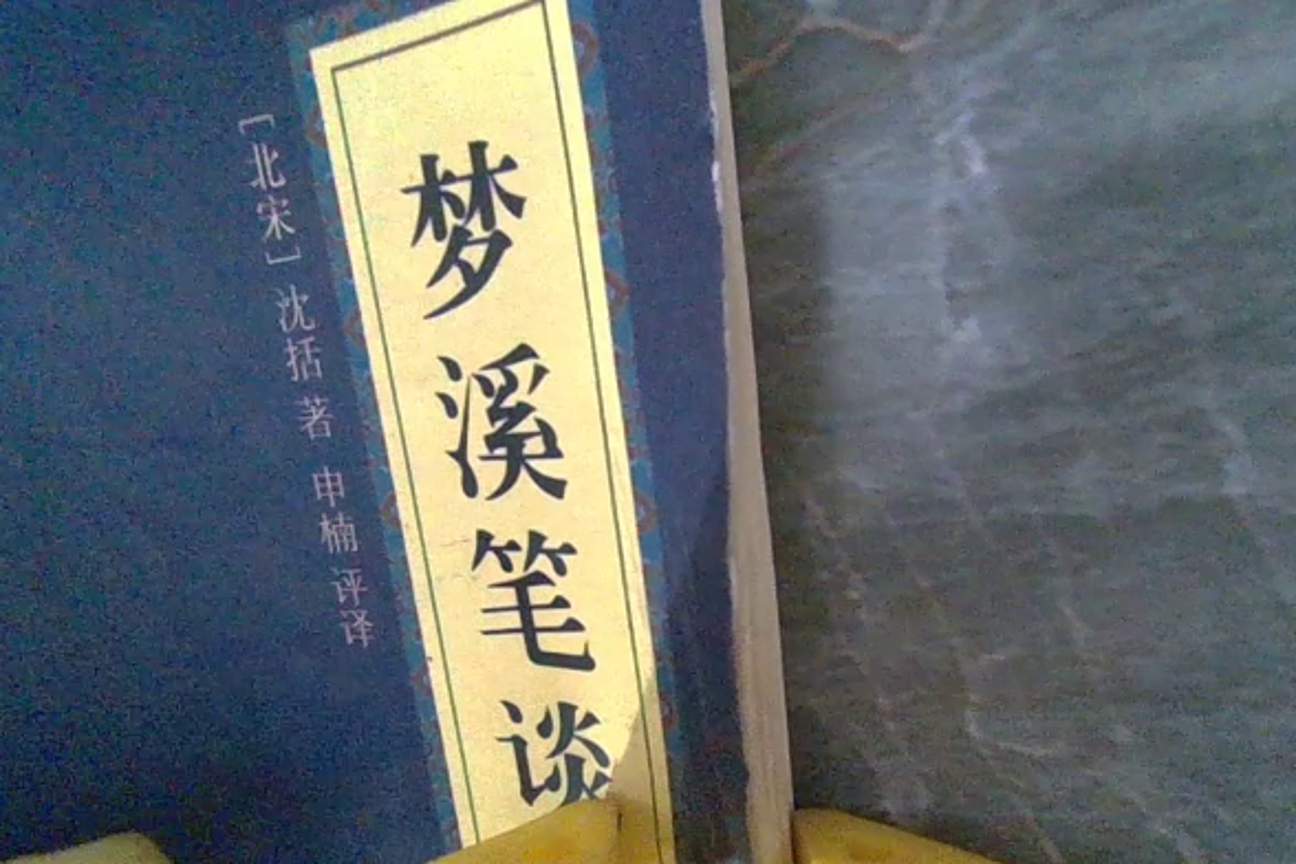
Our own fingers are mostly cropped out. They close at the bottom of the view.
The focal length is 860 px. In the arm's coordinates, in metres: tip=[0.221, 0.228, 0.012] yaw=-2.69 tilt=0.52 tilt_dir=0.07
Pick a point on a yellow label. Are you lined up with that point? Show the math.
Yellow label: pixel (452, 109)
Spot straight below the gripper: (717, 845)
Gap right in the picture: about -0.020 m
Gap up in the picture: about 0.073 m
Picture right, in the arm's axes = (cos(yaw), sin(yaw)) = (cos(-2.69), sin(-2.69)) = (-0.900, -0.436)
Picture up, in the arm's axes = (-sin(yaw), cos(yaw)) = (0.436, -0.900)
Move = gap right * picture right + gap up * picture up = -0.020 * (-0.900, -0.436) + 0.073 * (0.436, -0.900) = (0.050, -0.057) m
Goal = tip + move = (0.221, 0.228) + (0.050, -0.057) = (0.271, 0.171) m
Distance to move = sqrt(0.050^2 + (-0.057)^2) = 0.076 m
Lined up (within 0.02 m)? 0.076 >= 0.02, so no
